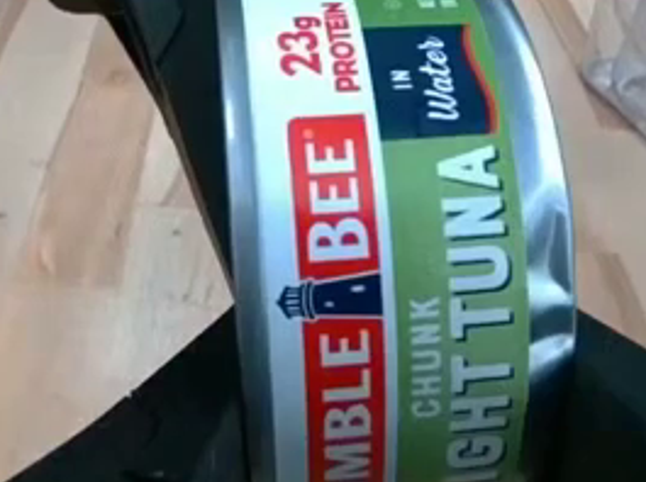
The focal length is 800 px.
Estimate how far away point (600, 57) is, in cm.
47.7
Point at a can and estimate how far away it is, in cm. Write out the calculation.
Pixel: (401, 205)
Opposite edges: (232, 261), (570, 240)
Size in the image = sqrt((570 - 232)**2 + (261 - 240)**2) = 339 px
Physical size ~ 3.5 cm
Distance = focal length * physical size / size in the image = 800 * 3.5 / 339 = 8.3 cm
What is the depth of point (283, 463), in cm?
8.4
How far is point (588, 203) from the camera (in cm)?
39.0
